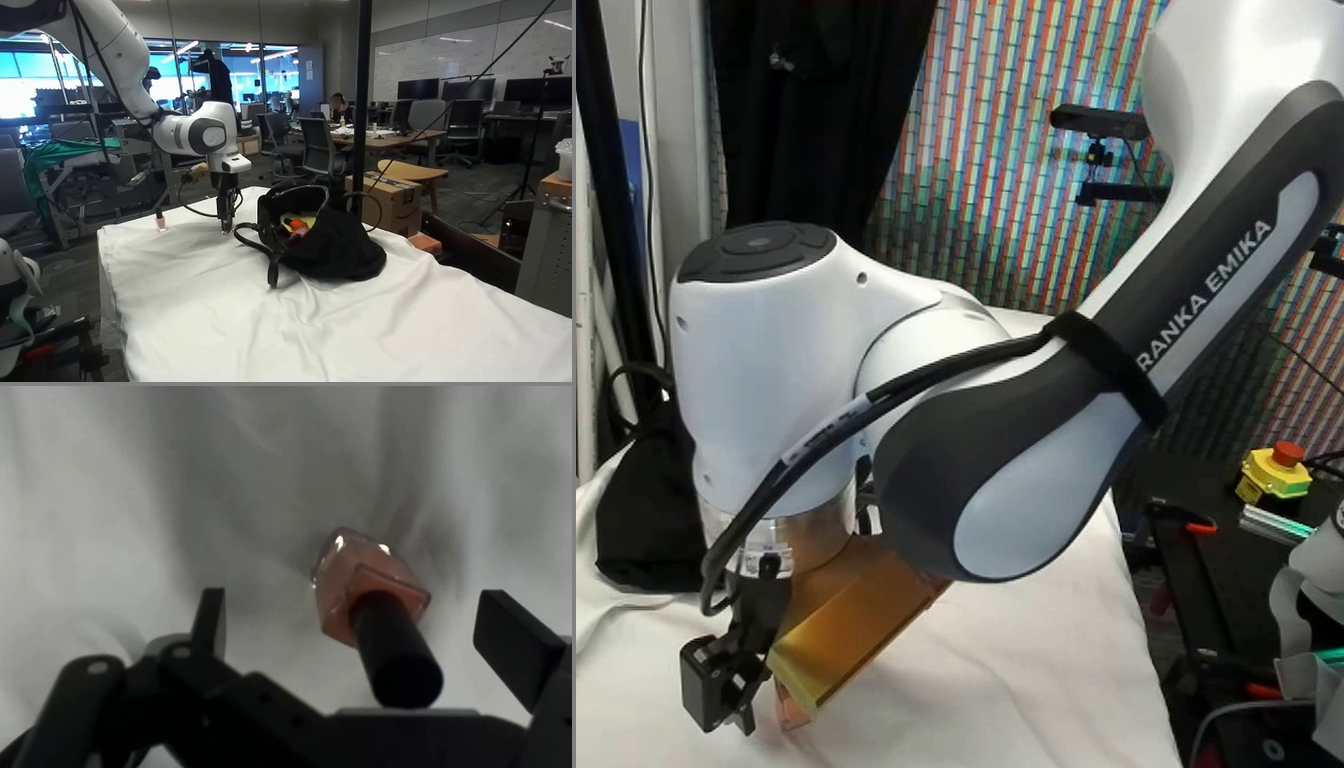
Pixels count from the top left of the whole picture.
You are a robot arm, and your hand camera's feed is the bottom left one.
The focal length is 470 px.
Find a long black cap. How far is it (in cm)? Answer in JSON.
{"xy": [397, 656], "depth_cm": 11.3}
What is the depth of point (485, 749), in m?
0.086
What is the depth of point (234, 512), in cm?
18.2
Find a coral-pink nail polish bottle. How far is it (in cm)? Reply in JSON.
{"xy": [335, 597], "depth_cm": 15.2}
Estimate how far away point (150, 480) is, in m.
0.178
